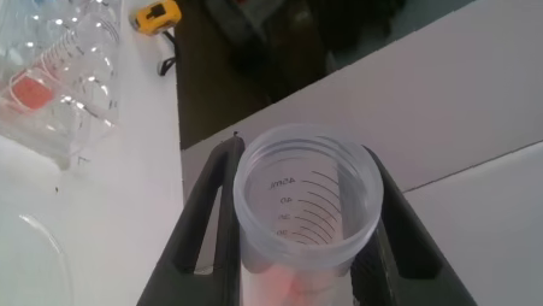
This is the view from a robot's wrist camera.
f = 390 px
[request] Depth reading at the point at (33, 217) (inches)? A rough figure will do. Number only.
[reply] 11
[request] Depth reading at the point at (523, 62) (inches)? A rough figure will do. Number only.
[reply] 40
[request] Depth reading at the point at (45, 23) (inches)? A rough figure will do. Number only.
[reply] 14
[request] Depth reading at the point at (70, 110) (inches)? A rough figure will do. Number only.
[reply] 12
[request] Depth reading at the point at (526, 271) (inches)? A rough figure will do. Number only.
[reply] 35
